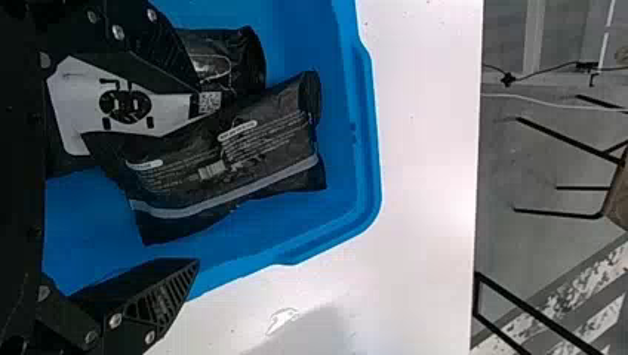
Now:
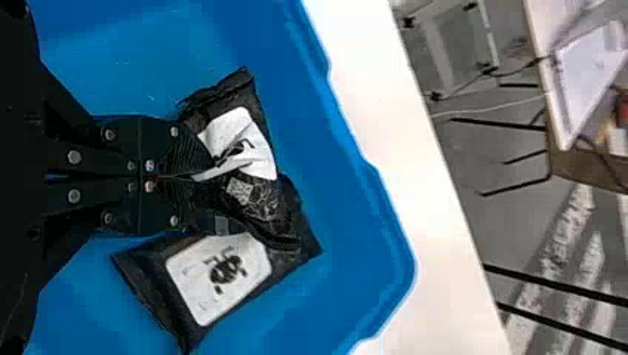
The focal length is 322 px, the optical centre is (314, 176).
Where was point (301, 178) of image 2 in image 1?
[279, 54]
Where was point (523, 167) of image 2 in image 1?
[574, 197]
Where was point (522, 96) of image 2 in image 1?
[610, 123]
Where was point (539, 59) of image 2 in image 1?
out of view
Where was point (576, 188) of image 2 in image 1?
[624, 242]
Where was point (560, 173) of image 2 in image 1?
[612, 217]
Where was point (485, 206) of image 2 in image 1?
[513, 222]
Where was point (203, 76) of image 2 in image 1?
out of view
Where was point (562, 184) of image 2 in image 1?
[609, 229]
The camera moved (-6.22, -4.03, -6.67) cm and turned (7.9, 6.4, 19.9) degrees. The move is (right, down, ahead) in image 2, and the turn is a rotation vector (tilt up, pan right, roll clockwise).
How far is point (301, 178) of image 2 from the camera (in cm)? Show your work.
In image 1: (279, 54)
Lens distortion: small
Corrected for the turn = (279, 54) rotated by (-7.9, -6.4, -19.9) degrees = (213, 124)
Parallax in x = 213 − 301 = -88 px
Pixels from centre = 213 − 314 = -101 px
Depth = (focal length × move right − pixels from centre × move ahead) ÷ parallax = (322 × (-6.22) − (-101) × (-6.67)) ÷ (-88) = (-2002.84 − 673.67) ÷ (-88) = -2676.51 ÷ (-88) = 30.4 cm
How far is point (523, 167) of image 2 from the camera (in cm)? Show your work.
In image 1: (574, 197)
Lens distortion: small
Corrected for the turn = (574, 197) rotated by (-7.9, -6.4, -19.9) degrees = (519, 160)
Parallax in y = 160 − 167 = -7 px, too small to triangulate
Estimated depth ≈ 235.4 cm
